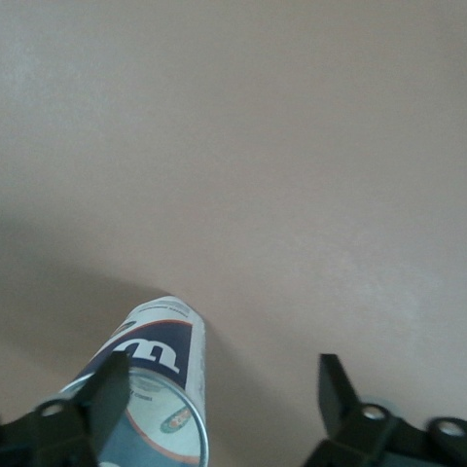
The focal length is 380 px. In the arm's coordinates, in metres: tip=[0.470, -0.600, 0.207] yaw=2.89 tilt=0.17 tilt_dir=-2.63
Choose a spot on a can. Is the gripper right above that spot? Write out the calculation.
Can: at (160, 432)
Spot straight below the gripper: (212, 307)
Error right in the image ≈ -0.028 m
Error up in the image ≈ -0.023 m
Image right, in the arm's axes = (cos(yaw), sin(yaw)) = (cos(2.89), sin(2.89)) = (-0.969, 0.249)
Image up, in the arm's axes = (-sin(yaw), cos(yaw)) = (-0.249, -0.969)
Move = error right × image right + error up × image up = -0.028 × (-0.969, 0.249) + (-0.023) × (-0.249, -0.969) = (0.033, 0.015) m
New position = tip + move = (0.470, -0.600) + (0.033, 0.015) = (0.503, -0.585) m
Length of the move = √(0.033² + 0.015²) = 0.036 m
Lined up (within 0.02 m)? 0.036 ≥ 0.02, so no
